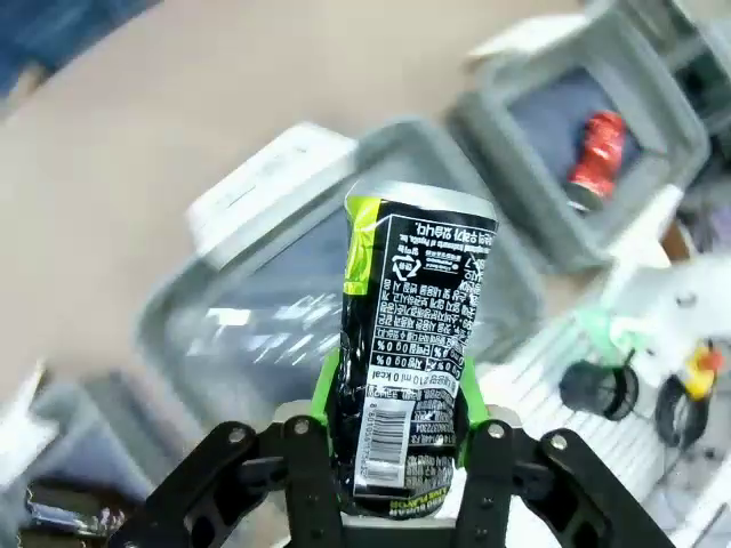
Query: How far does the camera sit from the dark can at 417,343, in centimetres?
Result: roughly 12.0 centimetres
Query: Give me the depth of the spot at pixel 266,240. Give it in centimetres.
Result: roughly 37.0 centimetres
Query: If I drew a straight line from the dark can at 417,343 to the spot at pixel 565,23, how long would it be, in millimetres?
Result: roughly 466 millimetres
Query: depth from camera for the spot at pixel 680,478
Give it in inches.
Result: roughly 23.4 inches
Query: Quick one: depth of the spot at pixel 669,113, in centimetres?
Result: roughly 40.8 centimetres
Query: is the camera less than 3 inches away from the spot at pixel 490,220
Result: no
